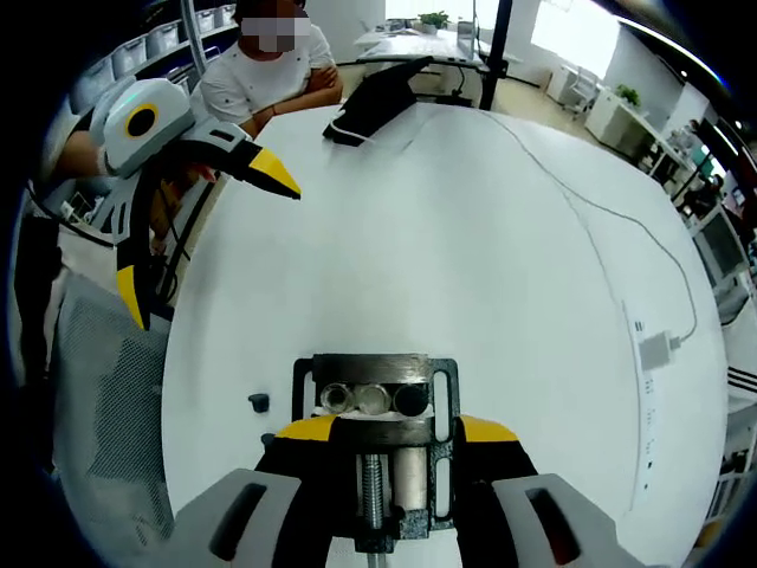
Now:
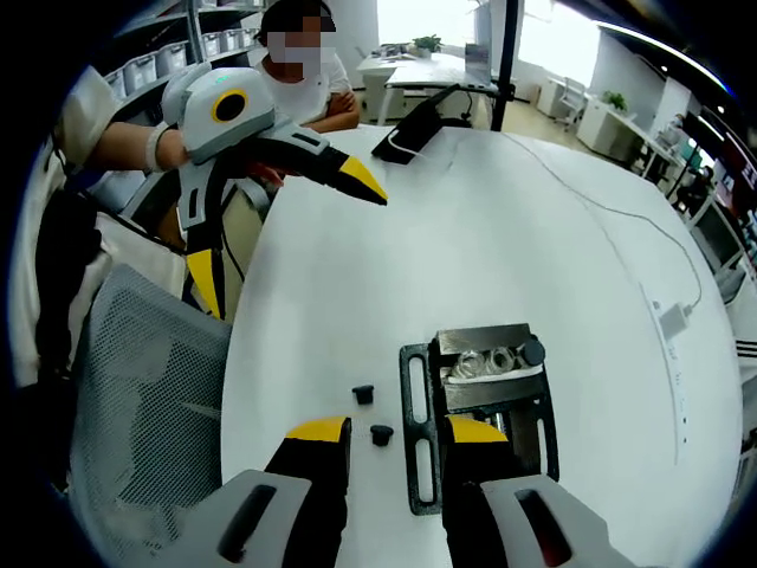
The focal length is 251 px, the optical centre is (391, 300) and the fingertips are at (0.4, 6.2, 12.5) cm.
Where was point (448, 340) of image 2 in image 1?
[323, 366]
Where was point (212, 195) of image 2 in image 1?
[137, 209]
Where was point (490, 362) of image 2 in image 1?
[358, 399]
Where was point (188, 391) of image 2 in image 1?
[136, 379]
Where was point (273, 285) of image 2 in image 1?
[213, 281]
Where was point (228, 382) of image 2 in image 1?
[165, 373]
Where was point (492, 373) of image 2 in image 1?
[363, 411]
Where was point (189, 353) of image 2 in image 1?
[136, 347]
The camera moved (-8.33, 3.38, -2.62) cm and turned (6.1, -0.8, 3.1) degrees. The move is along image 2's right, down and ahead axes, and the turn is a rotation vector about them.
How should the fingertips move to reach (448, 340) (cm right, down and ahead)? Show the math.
Match in image 1: (323, 366)
Lens distortion: small
Corrected for the turn = (323, 366) rotated by (-6.1, 0.8, -3.1) degrees = (329, 399)
Shift in x = 329 - 448 = -119 px
Pixels from centre = 329 - 391 = -62 px
Depth = (focal length · move right - pixels from centre · move ahead) / shift = (251 · (-8.33) - (-62) · (-2.62)) / (-119) = (-2090.83 - 162.44) / (-119) = -2253.27 / (-119) = 18.9 cm
Right of the camera = (x - centre x) · depth / focal length = (448 - 391) · 18.9 / 251 = 4.3 cm
Down from the camera = (y - centre y) · depth / focal length = (340 - 300) · 18.9 / 251 = 3.0 cm
From the fingertips = (right, down, depth) - fingertips = (4.3, 3.0, 18.9) - (0.4, 6.2, 12.5) = (3.9, -3.2, 6.4) cm
Is that point where the fingertips would close? no
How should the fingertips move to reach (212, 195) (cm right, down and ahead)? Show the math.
Match in image 1: (137, 209)
Lens distortion: too large to triangulate
Estimated depth ≈ 14.1 cm
Right of the camera ≈ -13.5 cm
Down from the camera ≈ -7.9 cm
From the fingertips = (right, down, depth) - fingertips = (-13.5, -7.9, 14.1) - (0.4, 6.2, 12.5) = (-13.9, -14.1, 1.6) cm
Is that point where the fingertips would close? no
